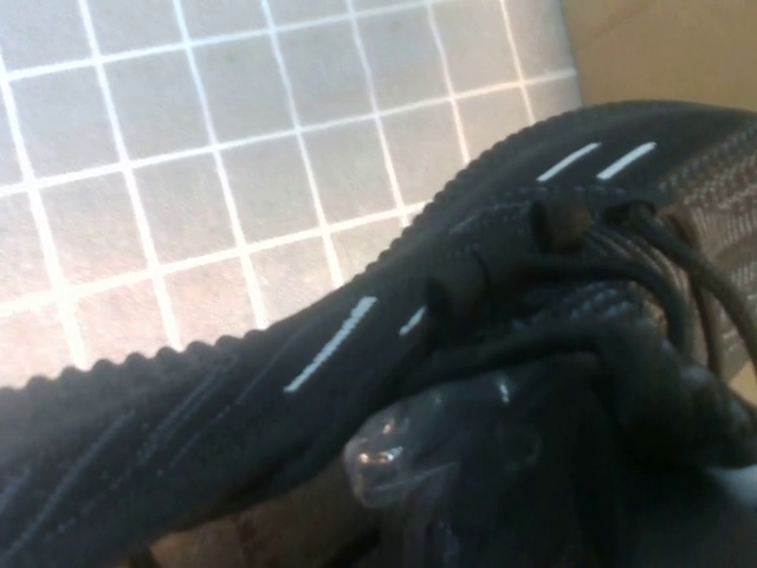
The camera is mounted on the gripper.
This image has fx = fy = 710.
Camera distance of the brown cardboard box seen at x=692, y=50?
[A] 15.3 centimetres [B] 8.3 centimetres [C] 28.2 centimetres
[C]
